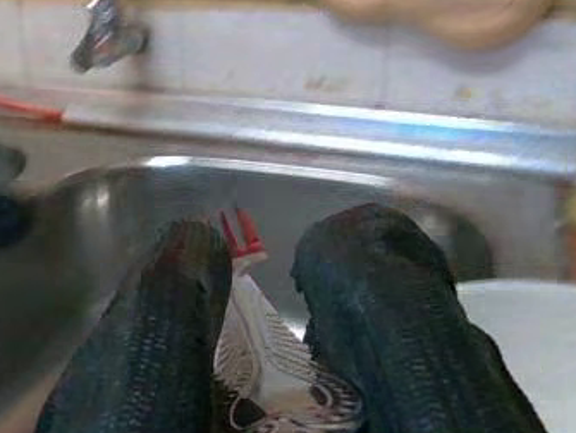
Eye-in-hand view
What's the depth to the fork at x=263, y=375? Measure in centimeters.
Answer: The estimated depth of the fork at x=263, y=375 from the camera is 8.2 centimeters.
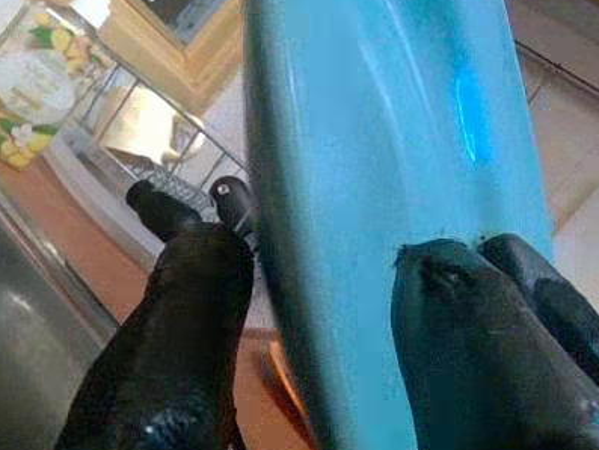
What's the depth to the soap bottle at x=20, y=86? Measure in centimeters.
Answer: The estimated depth of the soap bottle at x=20, y=86 from the camera is 45.0 centimeters.
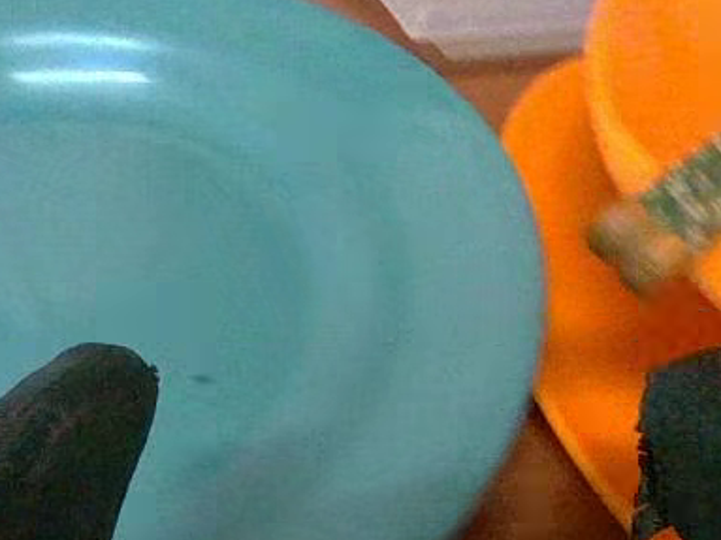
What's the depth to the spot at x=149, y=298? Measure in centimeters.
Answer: The estimated depth of the spot at x=149, y=298 from the camera is 17.8 centimeters.
